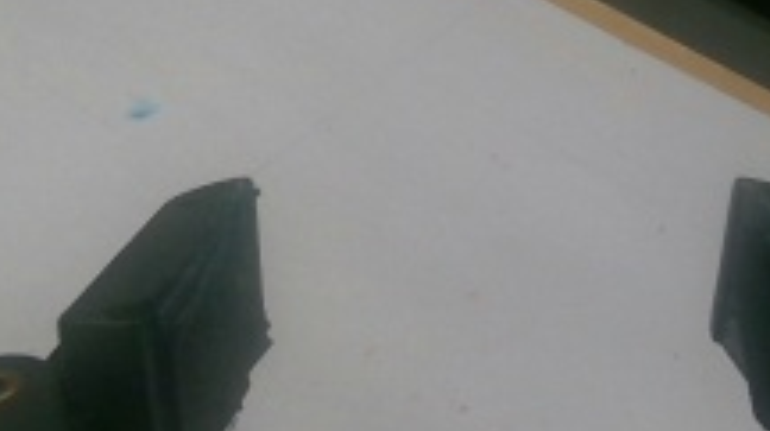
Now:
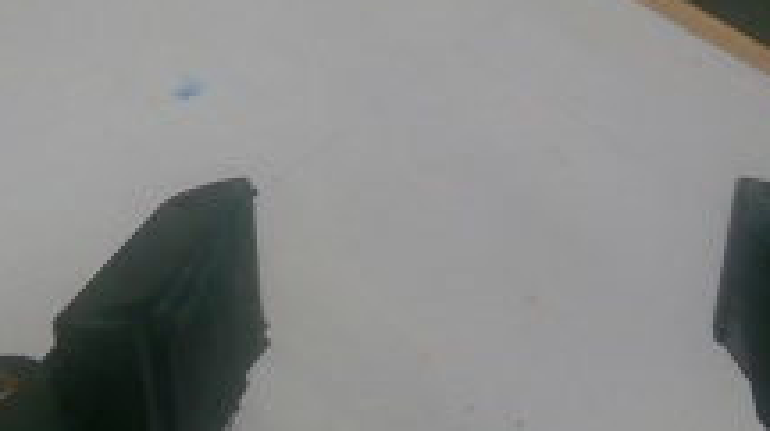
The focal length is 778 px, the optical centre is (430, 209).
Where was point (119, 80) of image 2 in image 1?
[74, 103]
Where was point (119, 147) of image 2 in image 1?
[76, 167]
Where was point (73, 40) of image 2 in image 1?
[28, 68]
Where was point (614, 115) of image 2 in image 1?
[554, 123]
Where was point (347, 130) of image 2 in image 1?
[296, 144]
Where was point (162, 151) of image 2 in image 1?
[117, 169]
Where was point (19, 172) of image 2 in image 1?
out of view
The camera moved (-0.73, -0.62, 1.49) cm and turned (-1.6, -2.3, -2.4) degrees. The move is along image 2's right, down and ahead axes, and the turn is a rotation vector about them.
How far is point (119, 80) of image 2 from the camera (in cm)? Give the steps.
Match in image 1: (74, 103)
Lens distortion: small
Without the rotation = (74, 103) rotated by (1.6, 2.3, 2.4) degrees = (115, 69)
Disparity in y = 69 - 80 = -11 px
Pixels from centre = 69 - 209 = -140 px
Depth = (focal length * move down - pixels from centre * move ahead) / disparity = (778 * (-0.62) - (-140) * 1.49) / (-11) = (-482.36 - (-208.6)) / (-11) = -273.76 / (-11) = 24.9 cm
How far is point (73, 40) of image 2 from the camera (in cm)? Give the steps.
Match in image 1: (28, 68)
Lens distortion: small
Without the rotation = (28, 68) rotated by (1.6, 2.3, 2.4) degrees = (71, 33)
Disparity in y = 33 - 40 = -7 px, too small to triangulate
Estimated depth ≈ 25.5 cm
